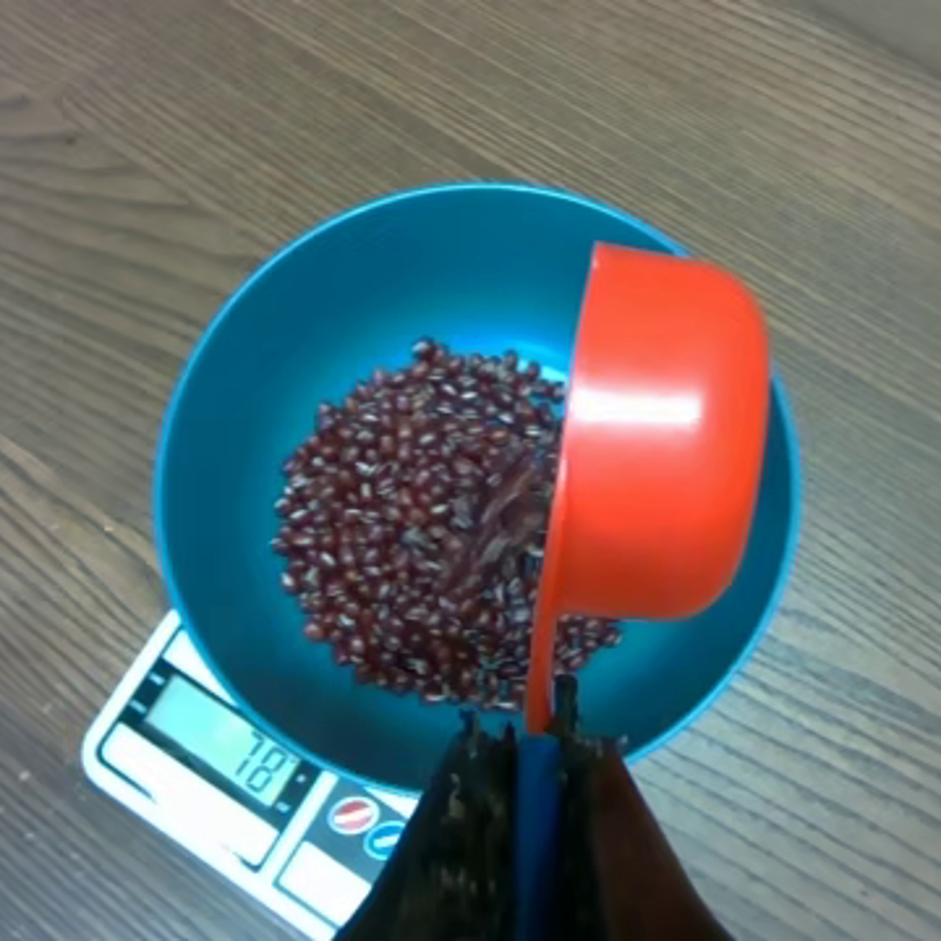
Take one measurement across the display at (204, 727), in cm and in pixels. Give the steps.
Actual size ≈ 5.1 cm
Edges: (160, 696), (284, 783)
Apparent size = √((284 - 160)² + (783 - 696)²) = 151 px
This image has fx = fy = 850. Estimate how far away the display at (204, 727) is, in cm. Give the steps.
Distance from the camera = focal length · actual size / apparent size = 850 · 5.1 / 151 = 28.7 cm
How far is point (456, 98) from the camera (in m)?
0.376
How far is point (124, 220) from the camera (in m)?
0.351
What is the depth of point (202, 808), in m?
0.273
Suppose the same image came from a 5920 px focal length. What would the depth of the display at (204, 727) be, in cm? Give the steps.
Distance from the camera = focal length · actual size / apparent size = 5920 · 5.1 / 151 = 199.9 cm
